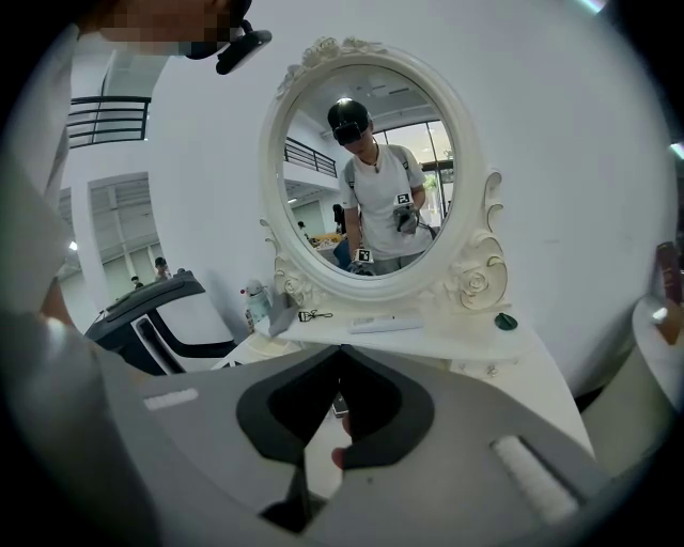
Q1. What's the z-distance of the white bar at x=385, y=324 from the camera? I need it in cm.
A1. 36.4 cm

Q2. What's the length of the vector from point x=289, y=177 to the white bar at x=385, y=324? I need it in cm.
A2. 380.4 cm

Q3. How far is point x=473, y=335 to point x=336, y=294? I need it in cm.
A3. 35.0 cm

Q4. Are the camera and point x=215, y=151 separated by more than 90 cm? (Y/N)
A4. N

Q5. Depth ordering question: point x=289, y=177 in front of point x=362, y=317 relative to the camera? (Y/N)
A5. N

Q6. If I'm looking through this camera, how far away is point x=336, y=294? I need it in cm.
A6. 44.6 cm

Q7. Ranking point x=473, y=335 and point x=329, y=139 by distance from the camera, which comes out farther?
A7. point x=329, y=139

